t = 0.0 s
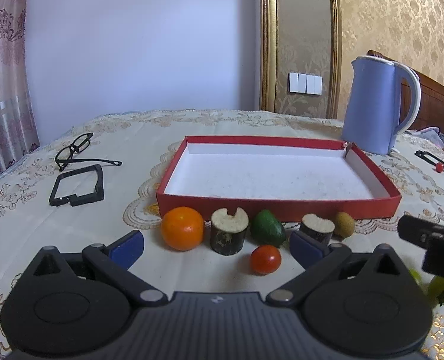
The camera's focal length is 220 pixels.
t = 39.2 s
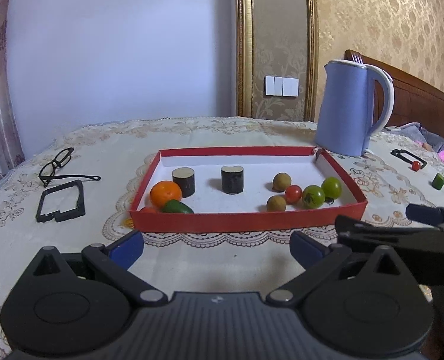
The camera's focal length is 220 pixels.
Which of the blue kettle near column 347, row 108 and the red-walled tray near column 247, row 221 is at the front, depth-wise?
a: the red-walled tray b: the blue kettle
a
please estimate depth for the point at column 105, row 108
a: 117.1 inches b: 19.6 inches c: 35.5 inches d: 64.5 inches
c
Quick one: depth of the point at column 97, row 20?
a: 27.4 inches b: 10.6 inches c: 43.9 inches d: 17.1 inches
a
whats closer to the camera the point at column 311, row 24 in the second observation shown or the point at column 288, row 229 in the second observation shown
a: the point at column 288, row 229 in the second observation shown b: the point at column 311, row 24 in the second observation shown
a
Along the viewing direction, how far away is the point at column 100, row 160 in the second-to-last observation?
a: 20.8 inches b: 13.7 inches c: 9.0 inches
b
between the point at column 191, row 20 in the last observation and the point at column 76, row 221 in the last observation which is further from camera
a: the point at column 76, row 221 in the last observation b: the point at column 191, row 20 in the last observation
b
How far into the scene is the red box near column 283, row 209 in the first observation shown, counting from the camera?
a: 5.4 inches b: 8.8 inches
b
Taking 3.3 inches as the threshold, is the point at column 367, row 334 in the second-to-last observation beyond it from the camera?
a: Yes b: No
b
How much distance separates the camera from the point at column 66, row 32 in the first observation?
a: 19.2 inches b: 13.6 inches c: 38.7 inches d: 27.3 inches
d
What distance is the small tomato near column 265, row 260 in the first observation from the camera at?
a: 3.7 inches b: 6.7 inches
b
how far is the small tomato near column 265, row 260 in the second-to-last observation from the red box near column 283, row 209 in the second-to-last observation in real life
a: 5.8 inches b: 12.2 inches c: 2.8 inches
c
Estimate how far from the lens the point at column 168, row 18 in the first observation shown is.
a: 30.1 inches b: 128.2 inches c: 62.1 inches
a
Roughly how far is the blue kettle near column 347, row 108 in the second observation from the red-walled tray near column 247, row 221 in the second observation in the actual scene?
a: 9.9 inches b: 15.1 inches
b
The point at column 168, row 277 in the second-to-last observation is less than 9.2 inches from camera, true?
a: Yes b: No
a
